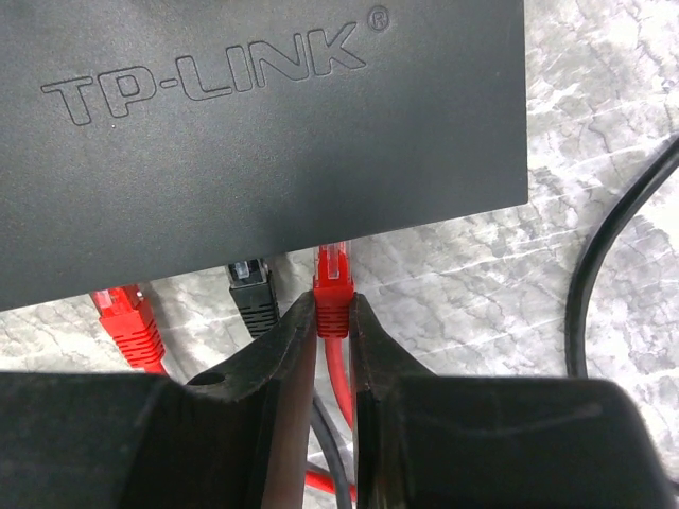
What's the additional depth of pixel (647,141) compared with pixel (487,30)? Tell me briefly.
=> It's 3.9 centimetres farther away.
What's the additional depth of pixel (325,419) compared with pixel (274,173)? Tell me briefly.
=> It's 6.5 centimetres farther away.
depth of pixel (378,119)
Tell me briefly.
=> 10.8 centimetres, roughly.
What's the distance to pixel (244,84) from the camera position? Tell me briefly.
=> 10.2 centimetres or so.
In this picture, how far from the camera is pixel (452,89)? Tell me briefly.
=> About 10.6 centimetres from the camera.
